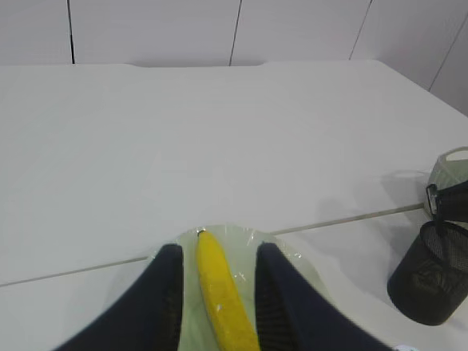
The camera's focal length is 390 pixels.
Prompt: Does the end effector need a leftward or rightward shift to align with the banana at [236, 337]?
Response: right

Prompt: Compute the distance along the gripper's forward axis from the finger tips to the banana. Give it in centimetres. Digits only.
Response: 21

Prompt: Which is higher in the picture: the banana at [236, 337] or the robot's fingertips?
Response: the robot's fingertips

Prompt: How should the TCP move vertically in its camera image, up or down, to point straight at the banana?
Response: down

